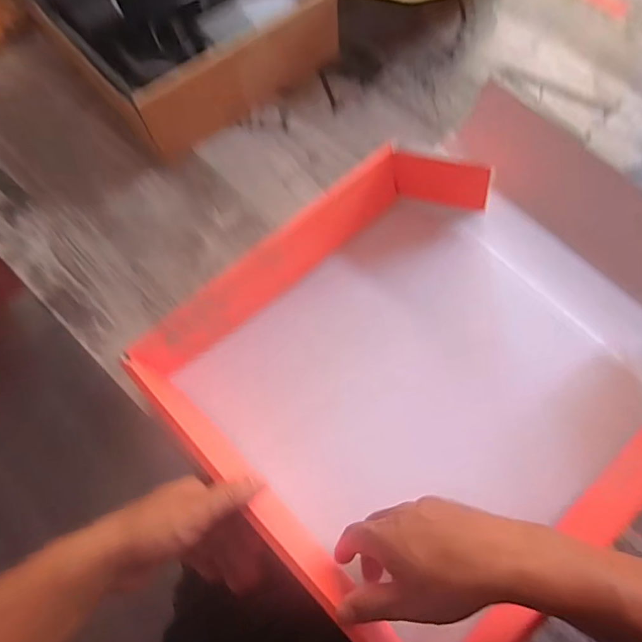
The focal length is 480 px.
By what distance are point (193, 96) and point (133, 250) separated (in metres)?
0.177

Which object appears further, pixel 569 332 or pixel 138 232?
pixel 138 232

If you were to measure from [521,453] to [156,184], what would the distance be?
0.486 m

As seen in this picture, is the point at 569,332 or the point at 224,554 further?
the point at 569,332

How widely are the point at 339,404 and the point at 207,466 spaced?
0.152 meters

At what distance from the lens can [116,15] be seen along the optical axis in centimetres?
60.6

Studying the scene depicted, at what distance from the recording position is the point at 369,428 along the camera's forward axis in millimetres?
465

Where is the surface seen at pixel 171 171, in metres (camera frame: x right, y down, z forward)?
(-0.167, -0.166, 0.571)

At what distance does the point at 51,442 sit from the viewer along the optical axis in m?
1.362

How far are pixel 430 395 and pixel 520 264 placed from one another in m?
0.163

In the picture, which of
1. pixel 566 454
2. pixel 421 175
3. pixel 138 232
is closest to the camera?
pixel 566 454

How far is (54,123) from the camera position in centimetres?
61.7

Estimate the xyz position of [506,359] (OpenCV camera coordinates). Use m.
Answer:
(0.185, 0.040, 0.463)

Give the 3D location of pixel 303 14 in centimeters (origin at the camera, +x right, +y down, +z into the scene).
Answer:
(-1.6, -32.7, 55.0)

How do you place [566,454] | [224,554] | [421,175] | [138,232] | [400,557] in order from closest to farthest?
[400,557], [224,554], [566,454], [421,175], [138,232]

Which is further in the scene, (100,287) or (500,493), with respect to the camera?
(100,287)

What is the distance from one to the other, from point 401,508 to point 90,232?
44.5 centimetres

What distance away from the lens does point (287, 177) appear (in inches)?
21.90

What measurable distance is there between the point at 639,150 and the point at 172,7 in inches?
21.88

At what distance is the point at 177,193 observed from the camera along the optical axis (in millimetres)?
558

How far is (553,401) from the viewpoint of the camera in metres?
0.442

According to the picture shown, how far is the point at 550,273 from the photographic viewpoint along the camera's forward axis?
0.474 m

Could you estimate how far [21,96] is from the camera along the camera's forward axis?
0.645 metres
